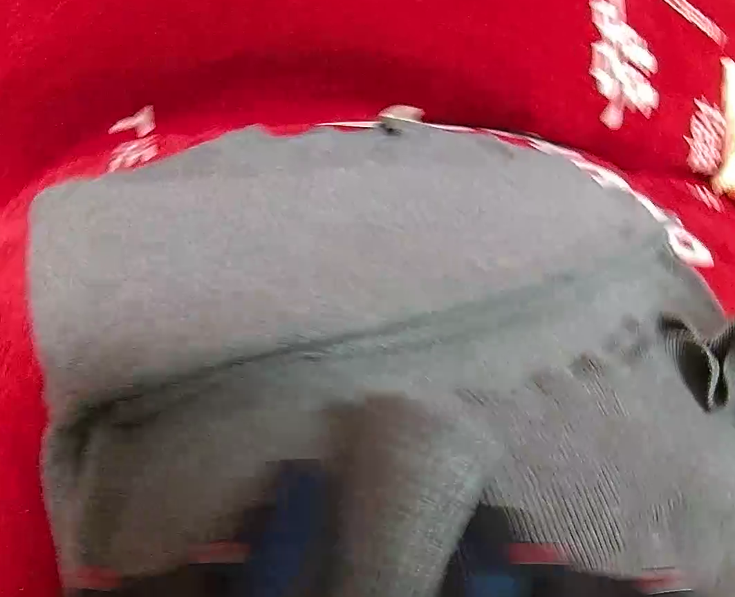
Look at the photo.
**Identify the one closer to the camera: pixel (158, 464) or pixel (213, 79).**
pixel (158, 464)

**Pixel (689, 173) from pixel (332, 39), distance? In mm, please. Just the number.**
725

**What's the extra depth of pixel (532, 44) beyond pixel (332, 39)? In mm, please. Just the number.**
68

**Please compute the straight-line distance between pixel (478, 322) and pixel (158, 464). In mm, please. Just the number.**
141

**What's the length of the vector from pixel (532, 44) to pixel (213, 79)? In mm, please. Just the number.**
309

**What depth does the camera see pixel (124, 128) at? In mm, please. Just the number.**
289

